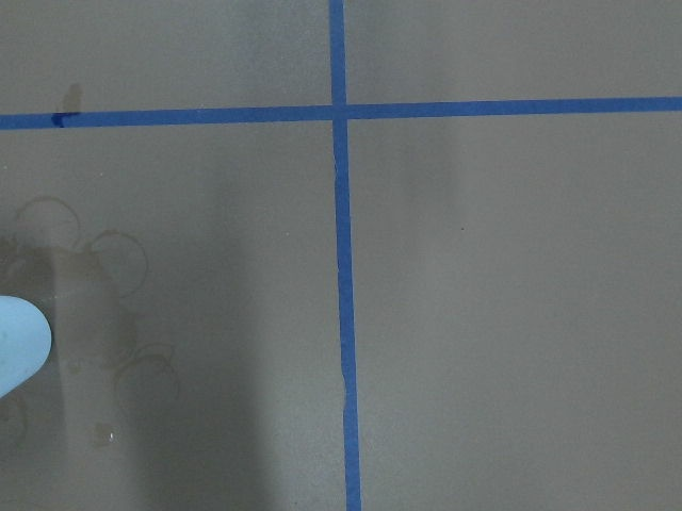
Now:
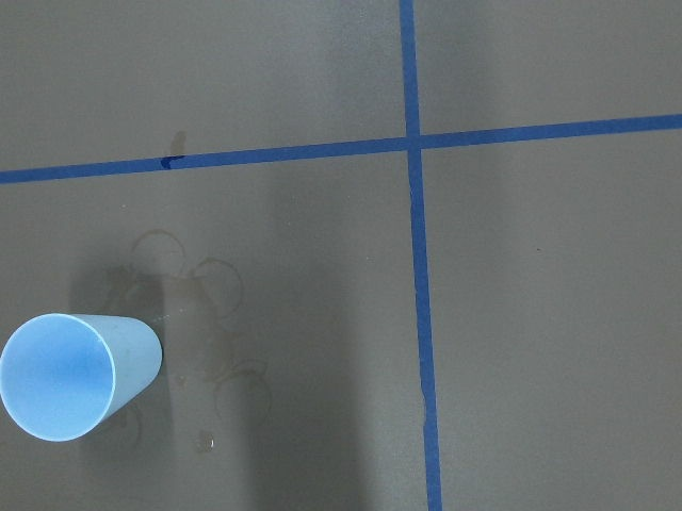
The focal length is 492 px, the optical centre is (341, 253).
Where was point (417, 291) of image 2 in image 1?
[339, 269]
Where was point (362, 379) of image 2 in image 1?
[280, 363]
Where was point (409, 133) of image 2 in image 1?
[335, 101]
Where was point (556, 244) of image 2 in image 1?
[480, 223]
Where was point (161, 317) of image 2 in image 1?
[51, 297]
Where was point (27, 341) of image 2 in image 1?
out of view
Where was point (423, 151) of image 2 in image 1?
[349, 122]
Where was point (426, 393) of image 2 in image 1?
[347, 376]
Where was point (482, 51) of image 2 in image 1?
[412, 19]
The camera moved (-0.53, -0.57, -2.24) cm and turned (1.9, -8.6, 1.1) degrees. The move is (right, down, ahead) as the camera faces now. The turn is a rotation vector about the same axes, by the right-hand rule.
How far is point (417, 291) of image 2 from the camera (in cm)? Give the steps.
Same point in image 1: (339, 269)
Lens distortion: small
Corrected for the turn = (339, 269) rotated by (-1.9, 8.6, -1.1) degrees = (414, 285)
Parallax in y = 285 − 291 = -6 px, too small to triangulate
Depth ≈ 35.7 cm
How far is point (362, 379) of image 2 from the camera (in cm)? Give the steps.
Same point in image 1: (280, 363)
Lens distortion: small
Corrected for the turn = (280, 363) rotated by (-1.9, 8.6, -1.1) degrees = (356, 380)
Parallax in x = 356 − 362 = -6 px, too small to triangulate
Depth ≈ 35.9 cm
